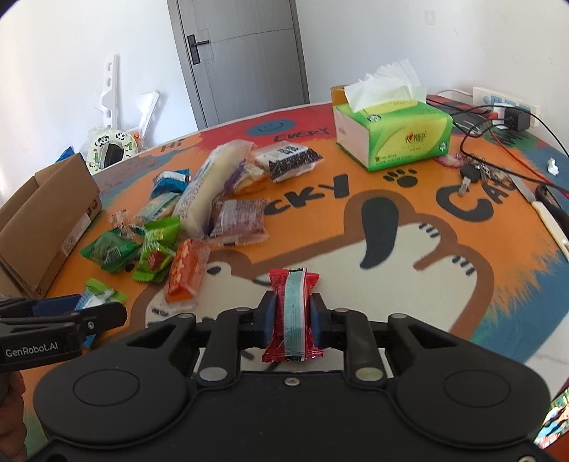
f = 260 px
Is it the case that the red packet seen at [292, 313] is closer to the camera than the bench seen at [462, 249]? Yes.
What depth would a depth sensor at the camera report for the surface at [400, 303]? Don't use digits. Sixteen centimetres.
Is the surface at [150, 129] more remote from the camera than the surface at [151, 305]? Yes.
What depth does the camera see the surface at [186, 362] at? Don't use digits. Seven centimetres.
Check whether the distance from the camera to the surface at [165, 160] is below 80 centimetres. Yes.
